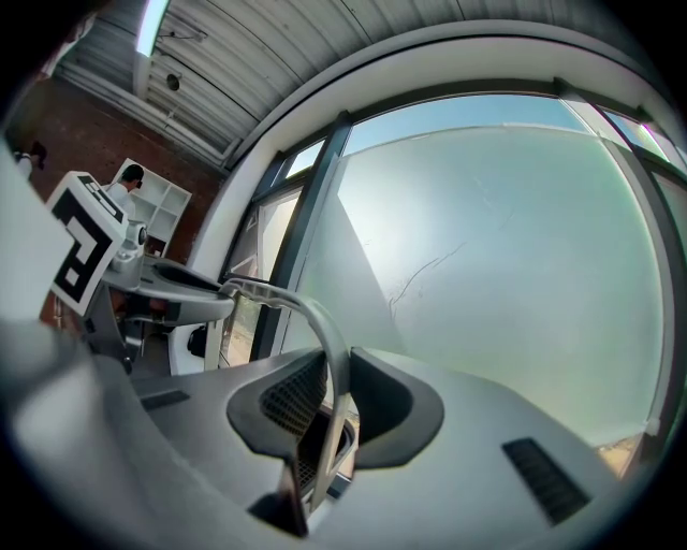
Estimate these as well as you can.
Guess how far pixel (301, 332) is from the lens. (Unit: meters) Depth: 0.676 meters.
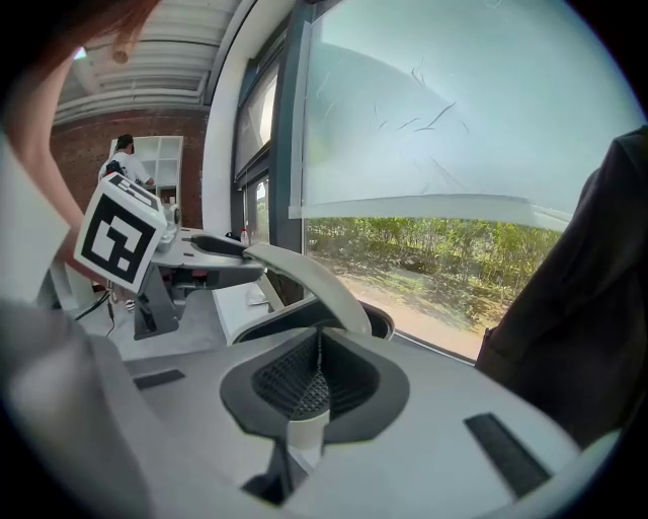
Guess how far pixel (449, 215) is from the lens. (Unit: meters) Depth: 0.253 meters.
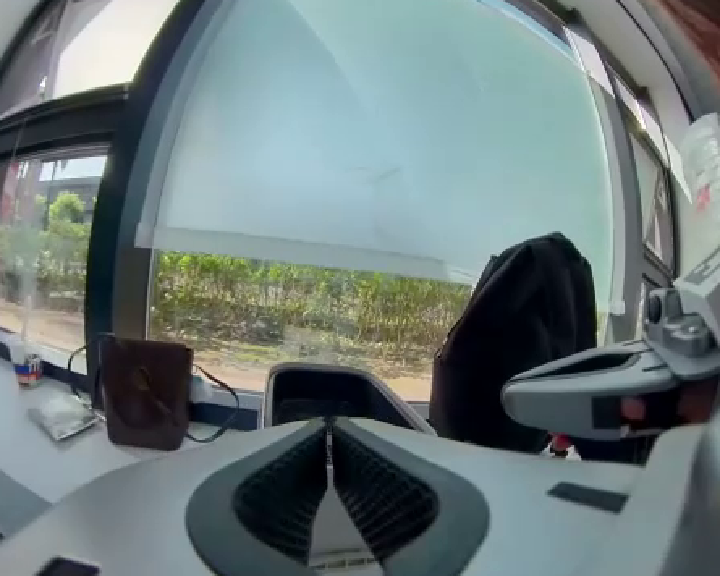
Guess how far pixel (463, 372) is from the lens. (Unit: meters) Depth: 0.423 meters.
